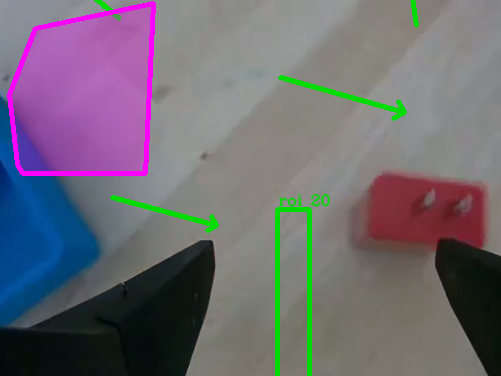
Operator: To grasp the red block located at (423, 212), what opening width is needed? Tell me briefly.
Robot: The estimated width of the red block located at (423, 212) is 0.026 meters.
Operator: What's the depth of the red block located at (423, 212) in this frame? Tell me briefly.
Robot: The distance between the lens and the red block located at (423, 212) is 0.129 meters.
